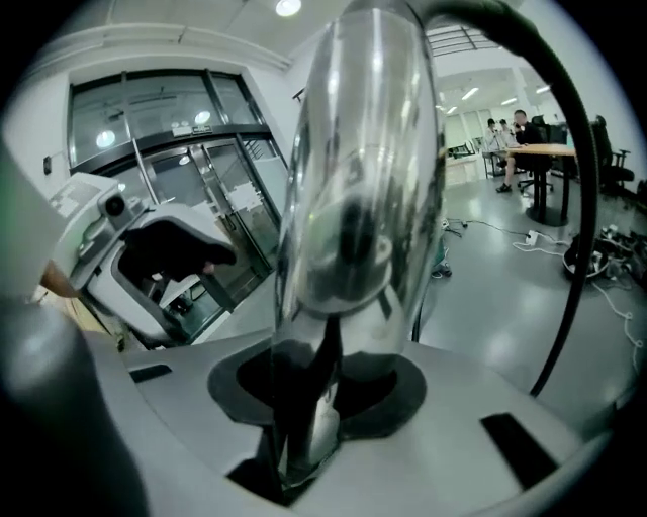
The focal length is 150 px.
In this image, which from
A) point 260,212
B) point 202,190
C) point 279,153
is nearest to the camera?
point 202,190

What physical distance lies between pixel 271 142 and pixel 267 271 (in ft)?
9.402

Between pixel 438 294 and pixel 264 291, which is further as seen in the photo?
pixel 264 291

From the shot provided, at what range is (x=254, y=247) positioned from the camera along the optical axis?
7.859ft

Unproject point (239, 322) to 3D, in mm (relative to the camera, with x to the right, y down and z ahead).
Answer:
(-986, 855, 1648)

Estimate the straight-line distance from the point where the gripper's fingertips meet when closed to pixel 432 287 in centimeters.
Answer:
125.7

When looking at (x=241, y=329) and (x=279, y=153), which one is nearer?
(x=241, y=329)

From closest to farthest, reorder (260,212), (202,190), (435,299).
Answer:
(435,299) < (202,190) < (260,212)

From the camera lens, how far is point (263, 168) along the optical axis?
272.2 centimetres

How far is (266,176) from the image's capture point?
9.099 feet

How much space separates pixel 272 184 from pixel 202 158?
1.393m

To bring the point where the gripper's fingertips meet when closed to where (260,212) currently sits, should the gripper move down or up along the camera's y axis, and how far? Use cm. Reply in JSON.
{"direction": "up", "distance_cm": 76.7}

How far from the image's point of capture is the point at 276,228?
282.1cm

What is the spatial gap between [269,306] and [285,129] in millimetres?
3570

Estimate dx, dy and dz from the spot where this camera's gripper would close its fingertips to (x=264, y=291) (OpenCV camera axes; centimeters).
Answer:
(-79.6, 50.6, 200.1)

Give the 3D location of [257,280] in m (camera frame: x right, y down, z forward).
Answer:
(-1.023, 0.449, 2.378)

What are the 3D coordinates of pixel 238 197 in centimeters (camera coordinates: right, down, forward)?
(-132.6, -90.0, 223.3)

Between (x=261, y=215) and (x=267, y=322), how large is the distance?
1848mm

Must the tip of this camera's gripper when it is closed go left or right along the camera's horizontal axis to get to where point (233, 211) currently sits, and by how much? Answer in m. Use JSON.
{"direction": "left", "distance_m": 1.336}

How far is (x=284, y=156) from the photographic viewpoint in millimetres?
3036

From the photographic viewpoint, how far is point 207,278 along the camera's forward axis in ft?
5.703

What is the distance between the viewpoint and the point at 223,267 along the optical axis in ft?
6.483

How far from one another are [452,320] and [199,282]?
2.630 metres

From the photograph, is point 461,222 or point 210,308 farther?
point 210,308

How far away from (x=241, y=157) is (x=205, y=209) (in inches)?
48.32

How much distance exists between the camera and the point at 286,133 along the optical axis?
284.8 centimetres

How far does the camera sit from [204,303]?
1745 mm
